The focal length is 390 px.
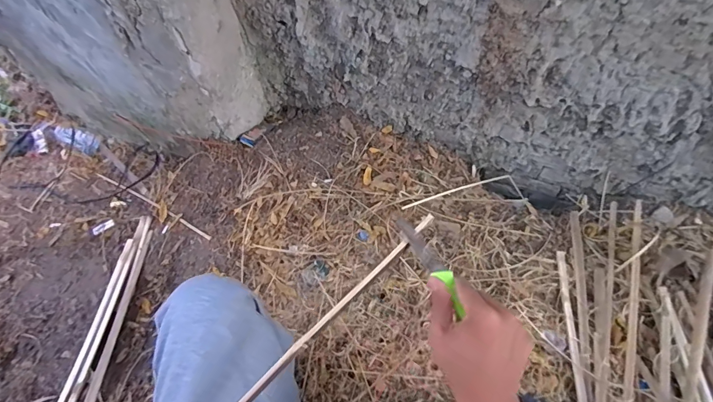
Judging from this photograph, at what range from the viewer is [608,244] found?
90.9cm

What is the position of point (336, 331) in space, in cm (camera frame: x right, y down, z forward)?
(-4.5, 29.6, 87.8)

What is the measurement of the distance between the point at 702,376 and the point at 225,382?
87.1cm

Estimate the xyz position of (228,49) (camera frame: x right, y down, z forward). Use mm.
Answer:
(-334, -395, 1016)

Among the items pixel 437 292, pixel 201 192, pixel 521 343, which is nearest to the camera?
pixel 521 343

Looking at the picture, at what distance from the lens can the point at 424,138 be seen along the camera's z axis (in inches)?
43.18

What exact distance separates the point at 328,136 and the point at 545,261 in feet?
2.120

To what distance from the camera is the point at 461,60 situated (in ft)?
2.902

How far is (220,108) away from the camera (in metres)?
1.045

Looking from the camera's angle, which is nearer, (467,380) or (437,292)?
(467,380)

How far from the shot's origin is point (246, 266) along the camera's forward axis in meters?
0.984

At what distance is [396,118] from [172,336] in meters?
0.817

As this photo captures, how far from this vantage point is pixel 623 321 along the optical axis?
818 mm

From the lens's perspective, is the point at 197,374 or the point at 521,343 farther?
the point at 197,374

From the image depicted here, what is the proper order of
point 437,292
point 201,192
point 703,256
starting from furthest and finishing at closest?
point 201,192 > point 703,256 > point 437,292

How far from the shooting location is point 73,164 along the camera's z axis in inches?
48.97

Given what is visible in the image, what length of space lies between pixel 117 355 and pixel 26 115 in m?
0.958

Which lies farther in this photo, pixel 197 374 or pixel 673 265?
pixel 673 265

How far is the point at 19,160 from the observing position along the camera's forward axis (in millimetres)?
1263

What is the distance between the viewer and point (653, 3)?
25.83 inches

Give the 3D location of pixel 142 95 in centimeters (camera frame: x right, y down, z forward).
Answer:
(-56.1, -27.5, 102.0)

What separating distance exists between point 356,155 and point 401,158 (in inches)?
5.00

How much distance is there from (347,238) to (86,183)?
0.851m
